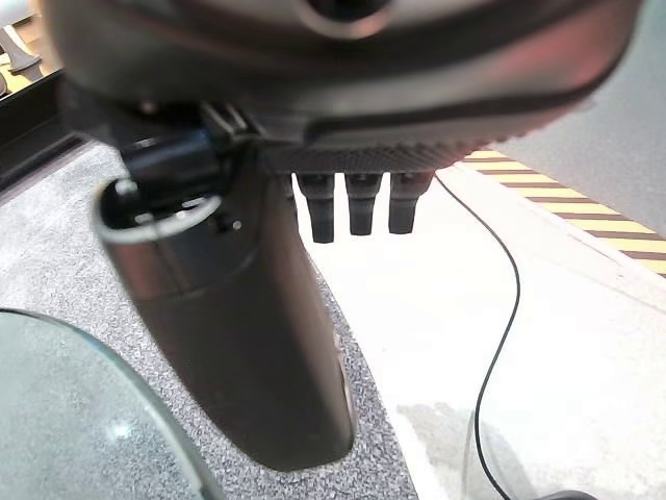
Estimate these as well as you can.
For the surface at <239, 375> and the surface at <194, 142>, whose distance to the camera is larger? surface at <239, 375>
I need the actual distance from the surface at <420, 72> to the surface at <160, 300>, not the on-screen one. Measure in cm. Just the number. 8.2
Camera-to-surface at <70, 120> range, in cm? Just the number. 7.0
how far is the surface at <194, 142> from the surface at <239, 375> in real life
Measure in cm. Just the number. 6.9
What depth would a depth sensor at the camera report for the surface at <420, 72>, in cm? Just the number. 6.2
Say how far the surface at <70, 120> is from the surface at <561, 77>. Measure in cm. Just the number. 10.7
